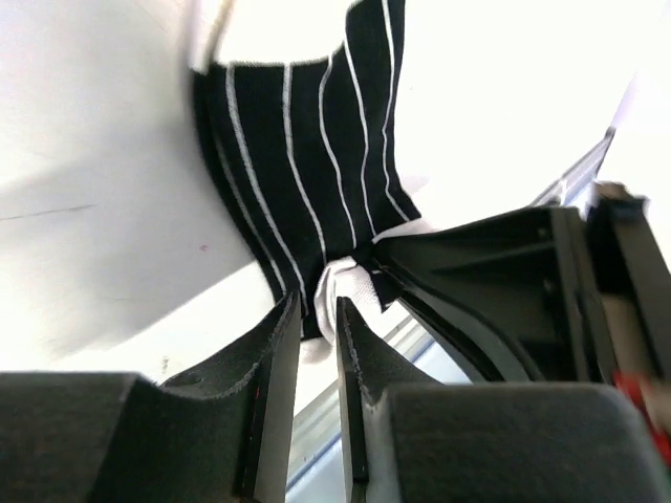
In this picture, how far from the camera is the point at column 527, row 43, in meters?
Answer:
About 0.247 m.
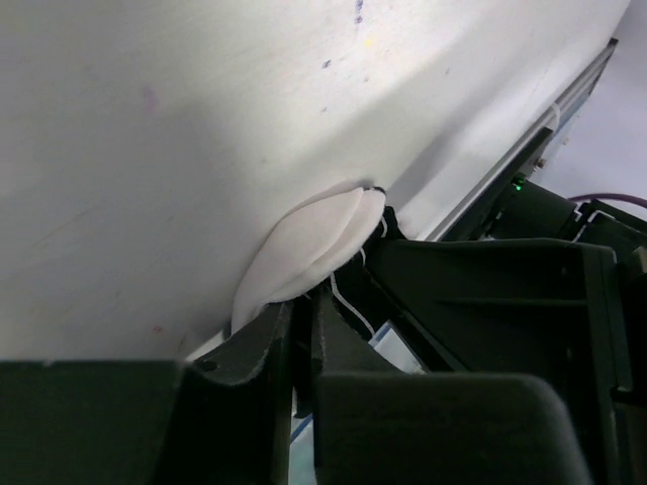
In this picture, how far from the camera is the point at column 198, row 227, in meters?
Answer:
About 0.103 m.
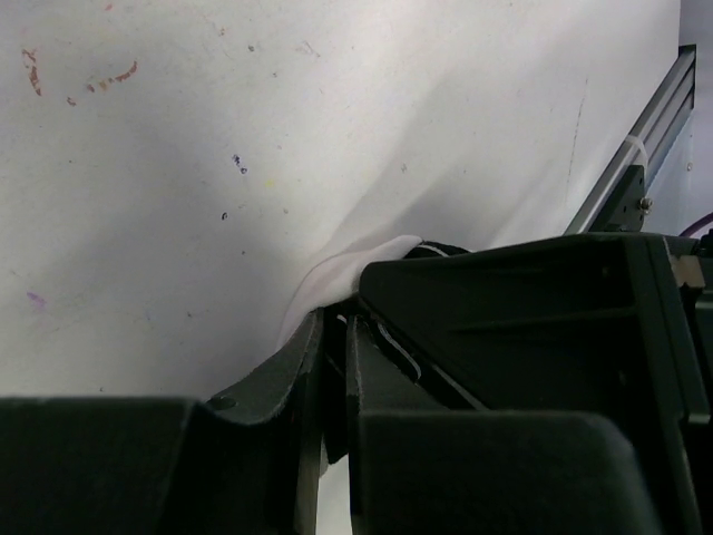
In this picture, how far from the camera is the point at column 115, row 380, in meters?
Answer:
About 0.118 m.
